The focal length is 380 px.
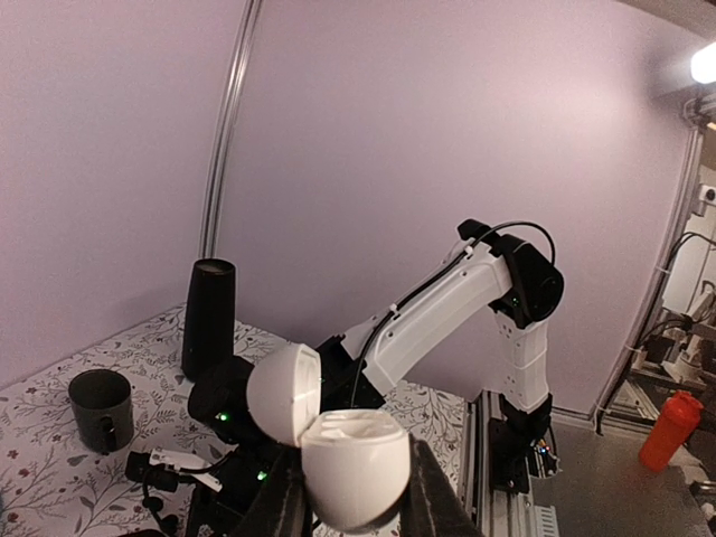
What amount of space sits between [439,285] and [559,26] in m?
0.654

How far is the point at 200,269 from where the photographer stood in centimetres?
57.5

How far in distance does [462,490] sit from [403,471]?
0.075 ft

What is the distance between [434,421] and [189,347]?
46.4 centimetres

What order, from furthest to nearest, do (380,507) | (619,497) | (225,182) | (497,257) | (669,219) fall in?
1. (225,182)
2. (669,219)
3. (619,497)
4. (497,257)
5. (380,507)

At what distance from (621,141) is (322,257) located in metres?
0.693

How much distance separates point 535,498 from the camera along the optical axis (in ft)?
1.588

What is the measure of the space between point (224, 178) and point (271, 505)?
91.3 cm

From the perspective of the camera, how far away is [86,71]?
446mm

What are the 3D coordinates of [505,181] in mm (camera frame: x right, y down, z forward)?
(298, -162, 704)

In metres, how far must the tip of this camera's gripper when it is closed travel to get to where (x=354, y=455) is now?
0.030

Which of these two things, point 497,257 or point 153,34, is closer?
point 497,257

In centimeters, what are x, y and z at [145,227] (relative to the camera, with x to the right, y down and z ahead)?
(-42.7, -7.4, 70.1)

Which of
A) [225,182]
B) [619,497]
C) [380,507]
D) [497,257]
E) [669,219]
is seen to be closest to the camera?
[380,507]

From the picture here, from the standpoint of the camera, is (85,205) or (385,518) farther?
(85,205)

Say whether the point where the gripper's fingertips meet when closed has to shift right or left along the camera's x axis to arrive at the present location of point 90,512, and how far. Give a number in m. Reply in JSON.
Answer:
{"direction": "left", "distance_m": 0.312}

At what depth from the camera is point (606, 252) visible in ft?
2.182

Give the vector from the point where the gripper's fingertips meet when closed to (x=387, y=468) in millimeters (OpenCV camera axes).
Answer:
(6, -12, -26)

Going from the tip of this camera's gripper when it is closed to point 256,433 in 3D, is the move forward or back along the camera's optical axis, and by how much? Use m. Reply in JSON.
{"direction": "forward", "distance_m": 0.220}

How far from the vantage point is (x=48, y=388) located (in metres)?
0.466

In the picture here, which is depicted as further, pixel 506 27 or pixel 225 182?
pixel 225 182

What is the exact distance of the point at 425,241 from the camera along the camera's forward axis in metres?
0.775

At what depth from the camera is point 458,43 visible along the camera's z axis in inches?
26.42

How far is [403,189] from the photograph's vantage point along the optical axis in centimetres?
76.8

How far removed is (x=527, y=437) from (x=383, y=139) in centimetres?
62.7

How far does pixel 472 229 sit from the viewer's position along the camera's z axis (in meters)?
0.407

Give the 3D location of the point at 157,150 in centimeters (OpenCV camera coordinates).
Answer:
(-39.3, -22.6, 67.0)
